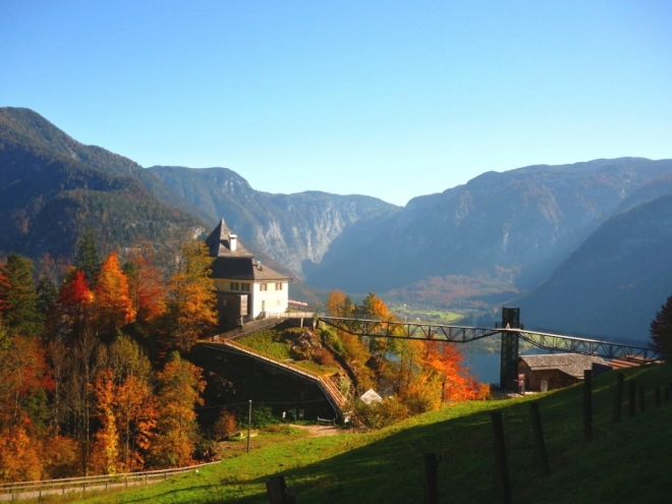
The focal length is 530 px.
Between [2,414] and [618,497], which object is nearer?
[618,497]

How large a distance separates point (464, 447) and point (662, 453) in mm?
8977

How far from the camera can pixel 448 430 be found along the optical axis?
25.7m

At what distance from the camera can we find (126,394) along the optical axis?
42.2 m

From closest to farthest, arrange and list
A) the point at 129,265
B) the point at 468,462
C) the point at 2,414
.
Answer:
the point at 468,462, the point at 2,414, the point at 129,265

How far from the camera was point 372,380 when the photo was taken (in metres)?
55.6

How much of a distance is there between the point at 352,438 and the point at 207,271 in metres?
28.4

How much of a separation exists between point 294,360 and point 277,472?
25.0 m

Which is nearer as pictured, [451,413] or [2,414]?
[451,413]

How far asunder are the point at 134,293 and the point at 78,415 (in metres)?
15.0

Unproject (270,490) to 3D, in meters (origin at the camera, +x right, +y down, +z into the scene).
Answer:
(-1.03, 3.72, 8.36)

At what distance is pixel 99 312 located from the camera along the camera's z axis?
52.7 m

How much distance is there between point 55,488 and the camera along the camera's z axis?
32.8 m

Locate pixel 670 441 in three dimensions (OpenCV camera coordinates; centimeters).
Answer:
(803, 455, 1284)

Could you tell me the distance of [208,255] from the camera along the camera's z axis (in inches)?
2205

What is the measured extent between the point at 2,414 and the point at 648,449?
43553mm

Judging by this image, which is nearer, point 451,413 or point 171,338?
point 451,413

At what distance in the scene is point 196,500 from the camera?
74.6 feet

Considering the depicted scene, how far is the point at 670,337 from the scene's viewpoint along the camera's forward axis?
4022 centimetres

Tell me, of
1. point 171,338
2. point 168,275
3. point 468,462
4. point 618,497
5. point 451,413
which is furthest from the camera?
point 168,275

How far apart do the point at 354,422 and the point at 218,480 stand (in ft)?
54.5

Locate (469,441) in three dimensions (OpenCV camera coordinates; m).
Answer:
(5.31, 7.52, 21.23)

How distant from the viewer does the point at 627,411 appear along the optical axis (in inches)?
760
